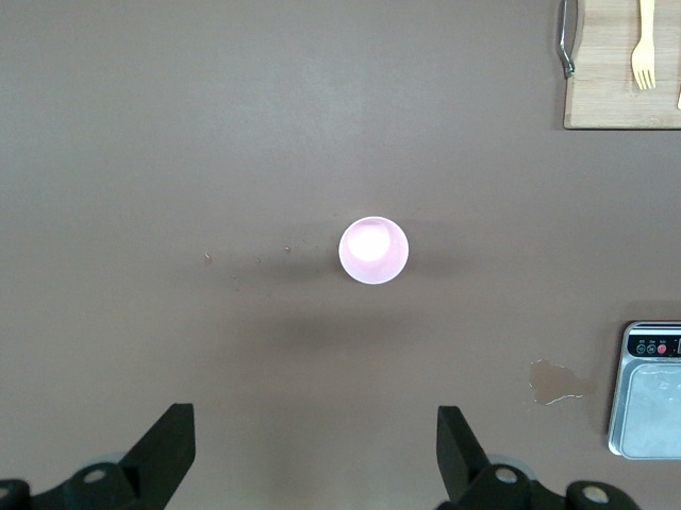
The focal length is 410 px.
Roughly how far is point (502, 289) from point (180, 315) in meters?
0.433

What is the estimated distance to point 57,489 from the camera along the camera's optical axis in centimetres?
10.7

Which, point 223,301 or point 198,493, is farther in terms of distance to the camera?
point 198,493

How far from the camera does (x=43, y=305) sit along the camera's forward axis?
0.539 meters

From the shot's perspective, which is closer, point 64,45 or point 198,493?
point 64,45

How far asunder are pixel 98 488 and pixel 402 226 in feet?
1.524

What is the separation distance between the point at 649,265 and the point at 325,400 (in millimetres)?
480

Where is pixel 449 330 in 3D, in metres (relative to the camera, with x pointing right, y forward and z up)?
(0.145, 0.564, -0.098)

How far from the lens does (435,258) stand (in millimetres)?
543

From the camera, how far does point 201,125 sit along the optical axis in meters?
0.499

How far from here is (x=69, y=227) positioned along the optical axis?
0.519 m

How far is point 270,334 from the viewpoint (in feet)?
1.827

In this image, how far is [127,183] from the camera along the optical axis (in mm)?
510

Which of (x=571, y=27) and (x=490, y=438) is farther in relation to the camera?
(x=490, y=438)

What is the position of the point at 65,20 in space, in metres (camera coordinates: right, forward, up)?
(-0.320, 0.470, 0.275)

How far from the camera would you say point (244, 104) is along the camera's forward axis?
495 millimetres

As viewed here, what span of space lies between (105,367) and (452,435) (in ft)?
1.869

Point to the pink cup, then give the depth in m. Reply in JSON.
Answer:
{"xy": [375, 251], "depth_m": 0.521}
